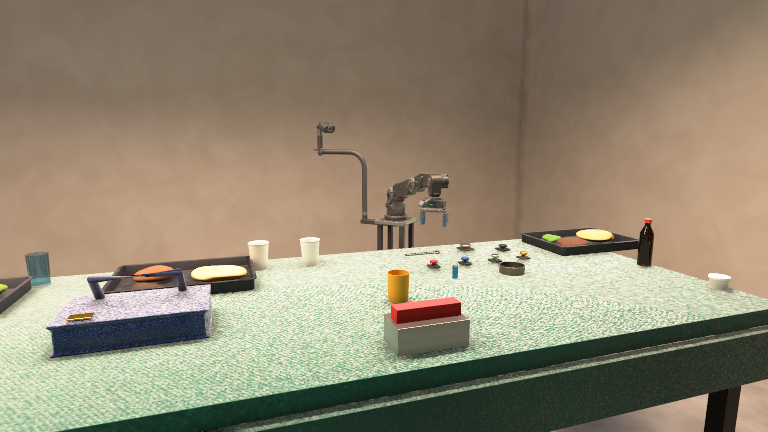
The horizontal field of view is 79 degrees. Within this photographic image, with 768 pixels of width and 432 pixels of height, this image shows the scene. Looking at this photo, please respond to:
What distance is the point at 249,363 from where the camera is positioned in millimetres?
1238

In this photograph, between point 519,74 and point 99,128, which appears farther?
point 519,74

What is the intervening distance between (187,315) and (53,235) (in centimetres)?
400.9

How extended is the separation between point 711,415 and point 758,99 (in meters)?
2.589

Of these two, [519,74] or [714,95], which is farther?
[519,74]

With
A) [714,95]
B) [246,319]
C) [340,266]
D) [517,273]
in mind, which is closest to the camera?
[246,319]

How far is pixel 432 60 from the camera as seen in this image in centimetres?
539.3

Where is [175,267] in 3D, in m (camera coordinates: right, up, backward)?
(-0.913, -0.226, -2.048)

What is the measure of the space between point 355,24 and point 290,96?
1057mm

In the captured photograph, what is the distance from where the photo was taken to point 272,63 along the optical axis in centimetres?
483.4

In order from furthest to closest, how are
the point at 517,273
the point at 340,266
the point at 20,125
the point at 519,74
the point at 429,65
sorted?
the point at 519,74
the point at 429,65
the point at 20,125
the point at 340,266
the point at 517,273

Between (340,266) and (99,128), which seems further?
(99,128)

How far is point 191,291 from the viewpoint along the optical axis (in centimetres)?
153.5

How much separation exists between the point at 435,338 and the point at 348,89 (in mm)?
4235

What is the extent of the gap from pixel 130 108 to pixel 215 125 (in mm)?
775

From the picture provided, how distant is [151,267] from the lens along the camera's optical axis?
189.7 centimetres

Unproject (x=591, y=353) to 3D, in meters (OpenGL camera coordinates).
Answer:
(0.619, -0.410, -1.394)

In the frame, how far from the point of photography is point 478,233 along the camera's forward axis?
5.964 m

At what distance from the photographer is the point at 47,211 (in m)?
4.398

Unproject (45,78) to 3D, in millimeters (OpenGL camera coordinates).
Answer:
(-3061, 1243, -4228)

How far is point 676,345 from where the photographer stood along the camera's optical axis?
4.865 ft

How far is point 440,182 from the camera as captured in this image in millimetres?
2044

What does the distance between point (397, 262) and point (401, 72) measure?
3585 millimetres
